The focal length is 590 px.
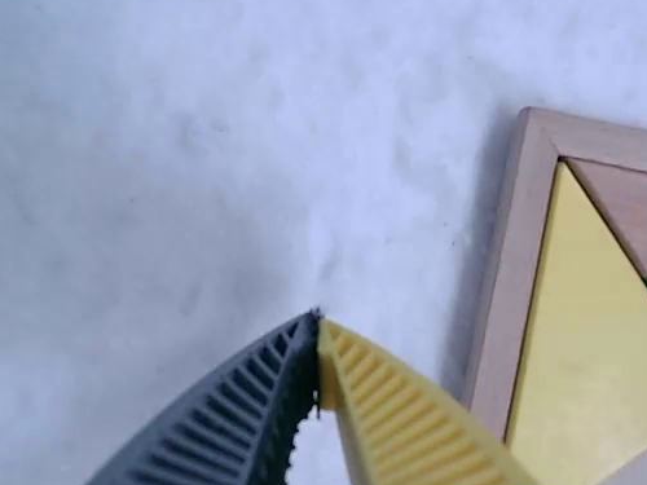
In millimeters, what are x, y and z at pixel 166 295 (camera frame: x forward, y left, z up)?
(132, 35, -12)

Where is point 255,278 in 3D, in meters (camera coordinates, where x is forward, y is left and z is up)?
(0.132, 0.015, -0.008)

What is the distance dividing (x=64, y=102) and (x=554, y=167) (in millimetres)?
106

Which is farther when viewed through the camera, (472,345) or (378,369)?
(472,345)

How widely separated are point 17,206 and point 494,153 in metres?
0.106

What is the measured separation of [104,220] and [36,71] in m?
0.035

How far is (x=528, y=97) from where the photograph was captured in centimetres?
13.0

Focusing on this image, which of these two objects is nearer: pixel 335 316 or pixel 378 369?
pixel 378 369

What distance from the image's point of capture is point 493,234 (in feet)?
0.432

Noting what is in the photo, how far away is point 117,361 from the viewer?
134 mm

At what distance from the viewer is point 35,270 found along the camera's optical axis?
0.431ft

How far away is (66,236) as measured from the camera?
131 mm

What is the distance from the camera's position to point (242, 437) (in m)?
0.093

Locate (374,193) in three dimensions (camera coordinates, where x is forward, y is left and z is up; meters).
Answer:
(0.131, -0.011, 0.011)

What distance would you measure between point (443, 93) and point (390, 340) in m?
0.057

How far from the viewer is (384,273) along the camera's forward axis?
13.3 centimetres

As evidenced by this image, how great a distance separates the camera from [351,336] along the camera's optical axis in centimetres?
12.0

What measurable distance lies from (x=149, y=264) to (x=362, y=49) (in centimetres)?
6.7

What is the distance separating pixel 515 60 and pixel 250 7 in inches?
2.34

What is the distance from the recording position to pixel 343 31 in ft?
0.418
